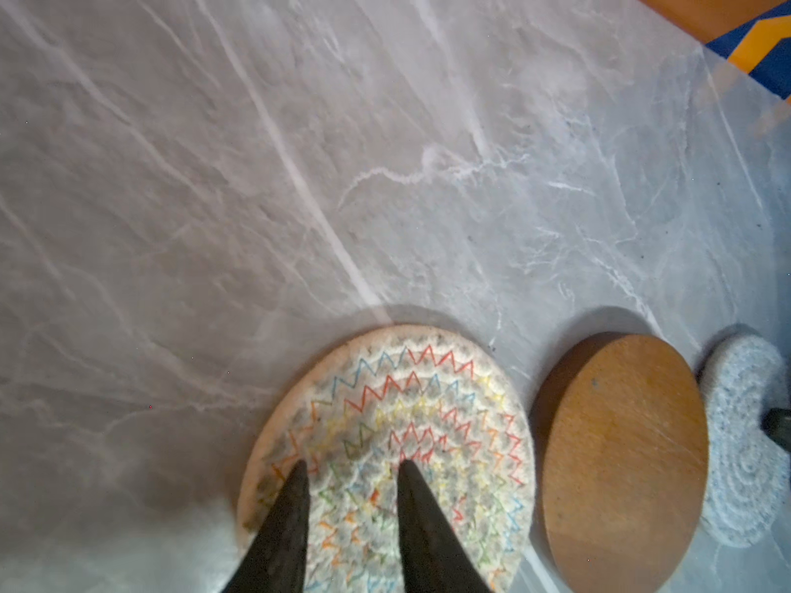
Along the approach direction, how far is the wooden disc located at (625, 466) past the fingertips? Answer in mm. Roughly is fine.
Answer: 33
What's the distance from the claw tips to the beige coaster located at (407, 394)? Answer in mm. Roughly is fine.
Answer: 31
What is the lateral distance, with direction, from the gripper tips to the wooden disc located at (625, 466)? Answer in mm. Roughly is fine. Count right as positive.
Answer: 117
